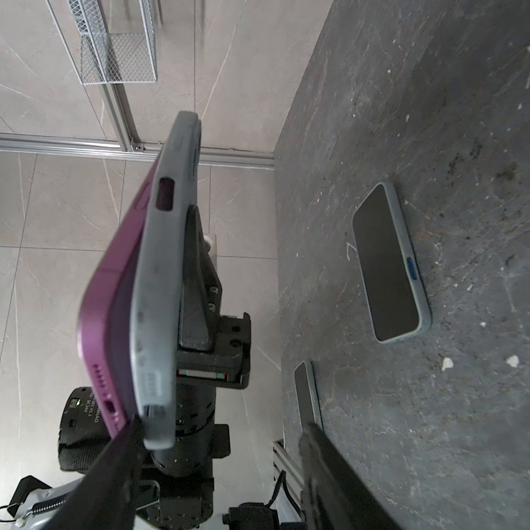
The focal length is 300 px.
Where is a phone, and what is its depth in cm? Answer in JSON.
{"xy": [400, 315], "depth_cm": 27.7}
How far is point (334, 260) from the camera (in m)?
0.436
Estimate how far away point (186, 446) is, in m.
0.223
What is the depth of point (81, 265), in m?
0.792
